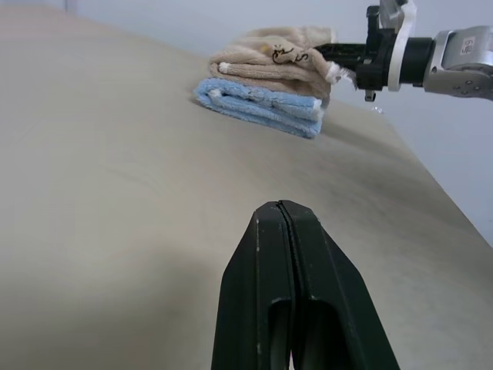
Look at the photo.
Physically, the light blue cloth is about 15.9 cm in length.
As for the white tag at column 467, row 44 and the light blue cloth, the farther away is the light blue cloth.
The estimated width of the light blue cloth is 4.2 cm.
